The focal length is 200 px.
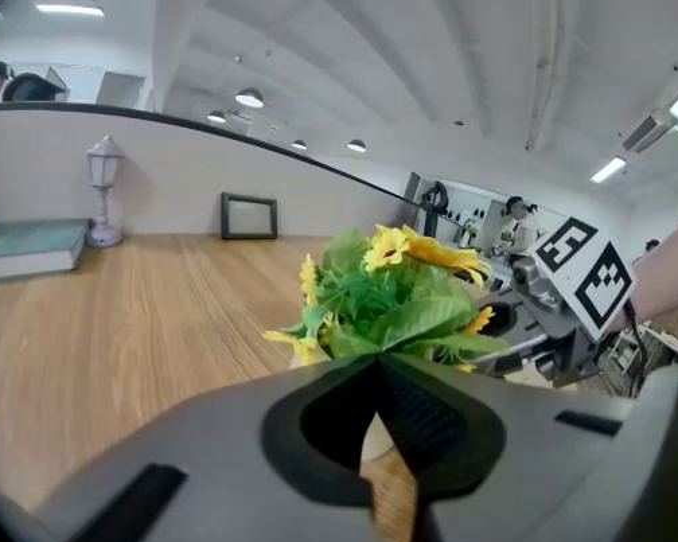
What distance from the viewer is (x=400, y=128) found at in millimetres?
4706

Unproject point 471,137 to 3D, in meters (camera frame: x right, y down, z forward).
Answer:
(3.290, -3.418, 3.828)

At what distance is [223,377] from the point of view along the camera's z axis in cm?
16.4

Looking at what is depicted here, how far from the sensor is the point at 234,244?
461 mm

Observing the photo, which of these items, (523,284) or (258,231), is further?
(258,231)

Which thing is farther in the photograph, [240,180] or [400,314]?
[240,180]

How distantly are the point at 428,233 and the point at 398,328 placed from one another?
3.172ft

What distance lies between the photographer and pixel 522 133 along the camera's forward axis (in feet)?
8.967

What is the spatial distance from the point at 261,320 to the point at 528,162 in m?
5.969

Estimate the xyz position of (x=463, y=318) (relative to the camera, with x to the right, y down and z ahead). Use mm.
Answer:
(82, 33, 118)

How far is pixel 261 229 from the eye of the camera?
1.766 feet

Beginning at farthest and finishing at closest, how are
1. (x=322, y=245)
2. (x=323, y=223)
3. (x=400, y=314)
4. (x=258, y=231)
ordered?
(x=323, y=223) → (x=322, y=245) → (x=258, y=231) → (x=400, y=314)

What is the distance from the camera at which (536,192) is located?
3194 millimetres

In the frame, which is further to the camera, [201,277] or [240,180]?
[240,180]

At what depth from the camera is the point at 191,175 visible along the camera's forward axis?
38.5cm

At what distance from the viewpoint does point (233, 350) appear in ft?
0.643

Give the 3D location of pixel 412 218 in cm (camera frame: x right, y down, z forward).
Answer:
(48.6, -35.2, 126.1)

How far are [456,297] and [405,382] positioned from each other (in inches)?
2.80

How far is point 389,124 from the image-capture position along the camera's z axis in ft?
15.732

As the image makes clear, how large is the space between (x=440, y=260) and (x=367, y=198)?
788mm

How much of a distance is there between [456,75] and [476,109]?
1.076 metres

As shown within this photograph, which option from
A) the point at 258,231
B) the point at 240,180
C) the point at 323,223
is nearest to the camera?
the point at 240,180

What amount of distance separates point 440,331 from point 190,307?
275 millimetres
